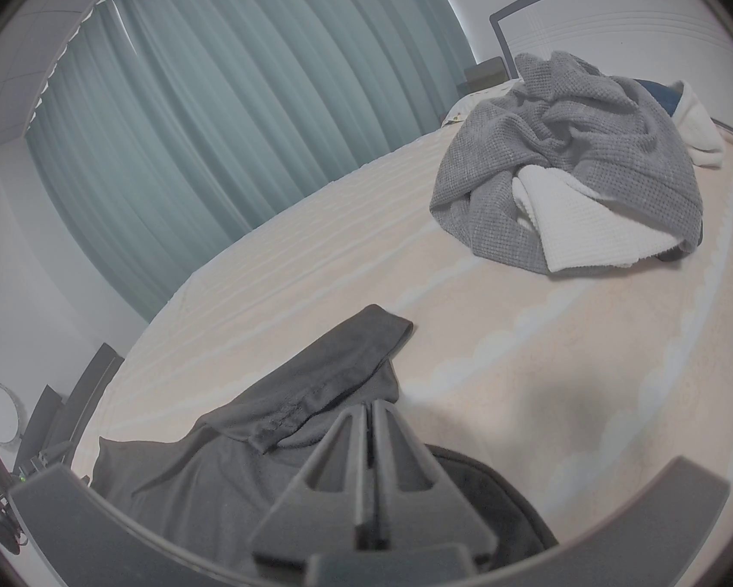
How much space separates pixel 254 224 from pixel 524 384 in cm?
150.8

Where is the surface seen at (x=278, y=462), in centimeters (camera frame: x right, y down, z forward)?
(-5.1, 9.9, 10.7)

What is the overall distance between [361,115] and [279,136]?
45.8 cm

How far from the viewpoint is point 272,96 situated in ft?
2.851

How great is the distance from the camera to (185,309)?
543mm

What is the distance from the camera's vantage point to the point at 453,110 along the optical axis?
732 millimetres

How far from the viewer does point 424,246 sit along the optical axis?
21.6 cm

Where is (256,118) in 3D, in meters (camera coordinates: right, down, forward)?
(-0.588, -0.935, 0.927)

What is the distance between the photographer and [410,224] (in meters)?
0.264

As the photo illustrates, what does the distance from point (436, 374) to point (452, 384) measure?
0.011 metres

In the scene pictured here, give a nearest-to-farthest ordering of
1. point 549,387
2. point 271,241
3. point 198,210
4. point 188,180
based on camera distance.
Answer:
point 549,387, point 271,241, point 188,180, point 198,210

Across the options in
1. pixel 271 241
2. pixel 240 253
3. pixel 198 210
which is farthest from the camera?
pixel 198 210

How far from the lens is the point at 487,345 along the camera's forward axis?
0.381 feet

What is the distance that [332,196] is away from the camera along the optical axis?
2.102 feet

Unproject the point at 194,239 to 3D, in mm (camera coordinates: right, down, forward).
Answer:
(-1189, -368, 1280)

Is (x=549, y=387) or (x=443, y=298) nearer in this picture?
(x=549, y=387)

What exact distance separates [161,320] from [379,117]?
1.407 meters

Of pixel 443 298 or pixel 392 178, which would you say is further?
pixel 392 178

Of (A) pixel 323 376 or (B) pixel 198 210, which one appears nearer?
(A) pixel 323 376

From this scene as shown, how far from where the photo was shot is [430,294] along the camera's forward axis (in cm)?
16.7

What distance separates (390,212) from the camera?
12.79 inches

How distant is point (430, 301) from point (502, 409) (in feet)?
0.293

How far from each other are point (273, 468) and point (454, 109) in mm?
1149
